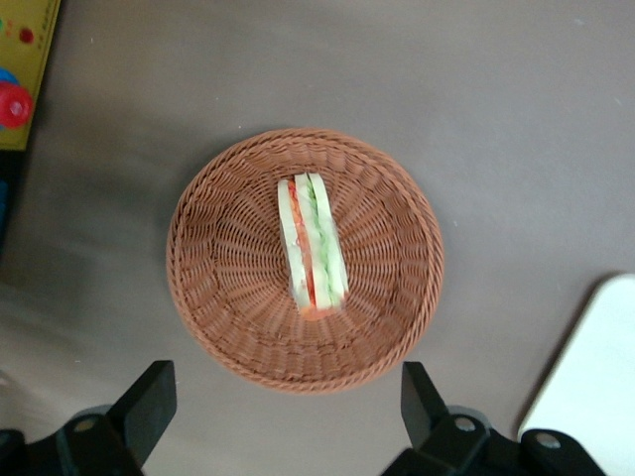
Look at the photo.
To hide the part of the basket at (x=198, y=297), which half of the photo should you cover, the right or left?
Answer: Left
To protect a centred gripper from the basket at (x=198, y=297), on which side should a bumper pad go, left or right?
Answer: Left
